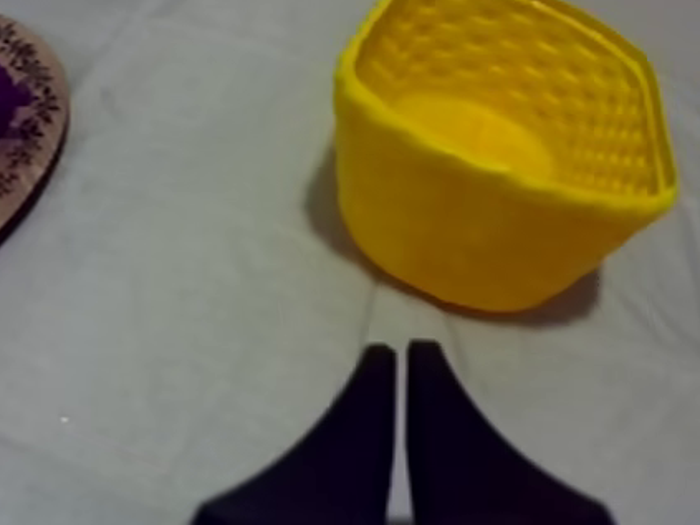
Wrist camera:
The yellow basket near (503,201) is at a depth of 27 cm.
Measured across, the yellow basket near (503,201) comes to 16 cm.
